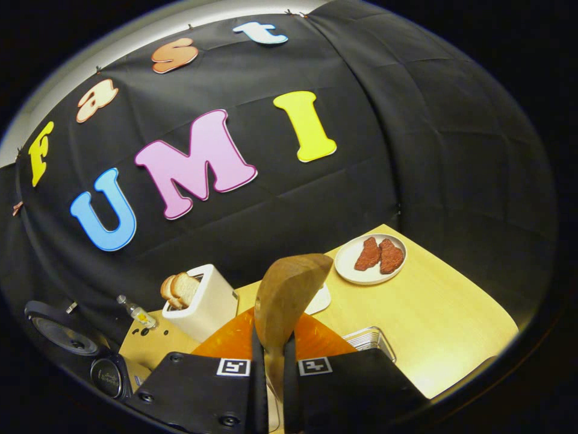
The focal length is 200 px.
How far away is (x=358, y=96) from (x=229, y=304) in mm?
1077

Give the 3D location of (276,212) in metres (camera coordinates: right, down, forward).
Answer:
(-0.047, -0.019, 0.699)

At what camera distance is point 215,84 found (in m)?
0.498

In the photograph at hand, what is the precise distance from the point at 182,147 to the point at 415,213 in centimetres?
105.5

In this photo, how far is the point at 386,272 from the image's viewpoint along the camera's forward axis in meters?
0.440

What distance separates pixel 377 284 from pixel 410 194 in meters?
0.612

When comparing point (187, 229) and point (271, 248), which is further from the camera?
point (271, 248)

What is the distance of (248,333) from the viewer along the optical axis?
0.090 m

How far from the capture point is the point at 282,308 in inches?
3.29

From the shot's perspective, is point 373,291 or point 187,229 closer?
point 373,291

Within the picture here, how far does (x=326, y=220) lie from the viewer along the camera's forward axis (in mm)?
782

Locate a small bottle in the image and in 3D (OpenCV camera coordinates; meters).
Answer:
[135,311], at (-0.528, 0.378, 0.425)

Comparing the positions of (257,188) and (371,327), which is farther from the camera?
(257,188)

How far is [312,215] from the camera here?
755mm

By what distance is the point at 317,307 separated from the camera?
429 millimetres

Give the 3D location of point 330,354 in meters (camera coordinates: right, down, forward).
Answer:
(0.023, 0.077, 0.070)

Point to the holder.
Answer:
[369, 339]

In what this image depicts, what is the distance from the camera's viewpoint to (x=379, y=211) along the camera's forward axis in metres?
0.879

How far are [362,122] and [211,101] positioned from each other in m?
0.643

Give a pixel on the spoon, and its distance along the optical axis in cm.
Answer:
(285,295), 8.3 cm
